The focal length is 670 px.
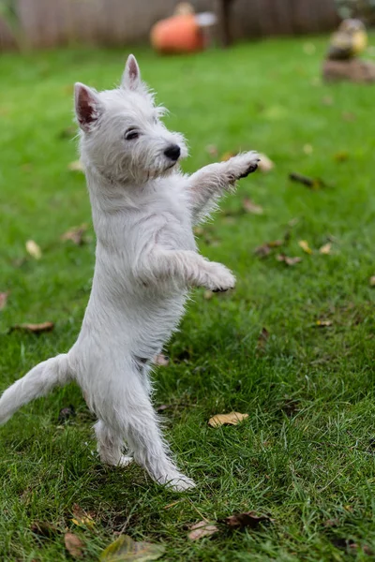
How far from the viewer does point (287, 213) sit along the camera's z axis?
17.5 feet

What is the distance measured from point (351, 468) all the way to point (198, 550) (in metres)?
0.73

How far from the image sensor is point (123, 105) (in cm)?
275

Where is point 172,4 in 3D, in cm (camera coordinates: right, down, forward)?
(-34, -607, 1477)

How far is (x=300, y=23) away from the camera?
14.0 meters

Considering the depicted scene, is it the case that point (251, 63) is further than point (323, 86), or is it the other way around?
point (251, 63)

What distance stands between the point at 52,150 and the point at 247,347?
4656mm

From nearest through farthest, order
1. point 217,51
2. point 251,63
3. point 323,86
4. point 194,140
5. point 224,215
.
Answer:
point 224,215, point 194,140, point 323,86, point 251,63, point 217,51

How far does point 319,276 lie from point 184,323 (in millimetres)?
935

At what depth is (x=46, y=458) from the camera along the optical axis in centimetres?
310

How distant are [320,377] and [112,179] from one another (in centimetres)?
145

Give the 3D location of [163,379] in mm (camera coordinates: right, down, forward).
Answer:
(-128, 528, 3598)

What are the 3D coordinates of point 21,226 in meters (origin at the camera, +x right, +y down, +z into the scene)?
(-1.45, -0.48, 5.88)

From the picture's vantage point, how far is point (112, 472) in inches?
118

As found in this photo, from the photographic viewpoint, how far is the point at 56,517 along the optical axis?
2.70m

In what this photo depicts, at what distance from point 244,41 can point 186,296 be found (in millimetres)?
12046

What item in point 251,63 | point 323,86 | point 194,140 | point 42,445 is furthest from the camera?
point 251,63

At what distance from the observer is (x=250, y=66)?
35.4 feet

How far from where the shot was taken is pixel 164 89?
9.56 m

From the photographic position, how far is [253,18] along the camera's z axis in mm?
14125

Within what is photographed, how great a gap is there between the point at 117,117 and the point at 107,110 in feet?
0.20

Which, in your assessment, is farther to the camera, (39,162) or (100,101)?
(39,162)

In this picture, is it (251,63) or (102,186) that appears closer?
(102,186)
